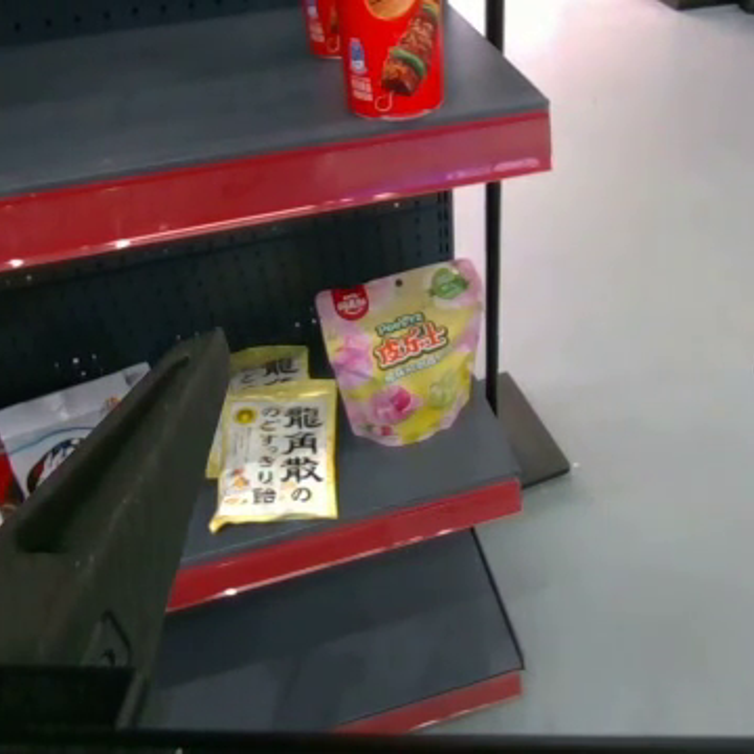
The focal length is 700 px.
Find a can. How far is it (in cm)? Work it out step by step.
Pixel: (378, 82)
Edges: (344, 59), (442, 59)
Apparent size = 442 - 344 = 98 px
Physical size ≈ 6.3 cm
Distance = focal length · physical size / apparent size = 700 · 6.3 / 98 = 45.0 cm
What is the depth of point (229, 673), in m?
1.062
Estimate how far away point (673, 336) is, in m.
1.835
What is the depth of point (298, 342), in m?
0.936
